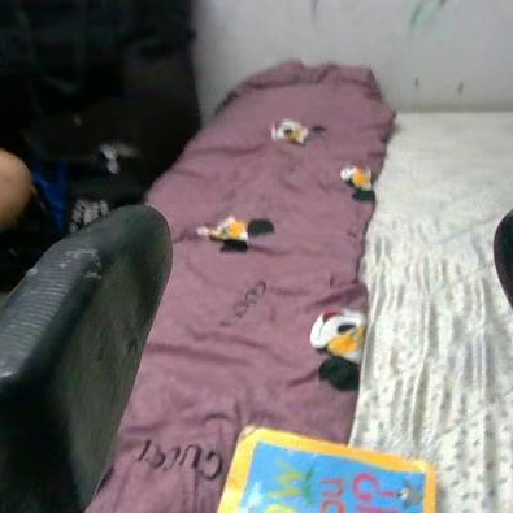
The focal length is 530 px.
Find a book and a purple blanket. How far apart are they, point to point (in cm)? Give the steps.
Book: pixel (282, 473), depth ≈ 48.4 cm
Purple blanket: pixel (230, 360), depth ≈ 63.9 cm
Offset in the image plane ≈ 8.9 cm
Depth offset = 63.9 - 48.4 = 15.5 cm
Distance = √(offset in the image plane² + depth offset²) = √(8.9² + 15.5²) = 17.9 cm
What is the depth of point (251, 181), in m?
1.083
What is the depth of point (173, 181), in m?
1.144
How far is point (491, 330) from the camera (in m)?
0.673
